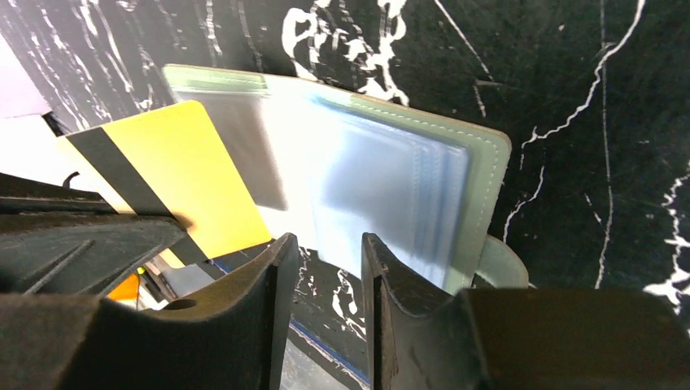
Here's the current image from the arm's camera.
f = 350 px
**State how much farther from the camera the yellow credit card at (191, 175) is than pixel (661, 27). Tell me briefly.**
Close to 2.9 inches.

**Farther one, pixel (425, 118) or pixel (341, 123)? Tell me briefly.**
Pixel (341, 123) is the farther one.

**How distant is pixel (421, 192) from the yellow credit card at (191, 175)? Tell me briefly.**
Around 3.7 inches, point to point.

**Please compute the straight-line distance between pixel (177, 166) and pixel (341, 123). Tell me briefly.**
2.7 inches or so.

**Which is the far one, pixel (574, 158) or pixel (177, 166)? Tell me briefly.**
Farther: pixel (177, 166)

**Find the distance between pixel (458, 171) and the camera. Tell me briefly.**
The camera is 4.6 inches from pixel (458, 171).

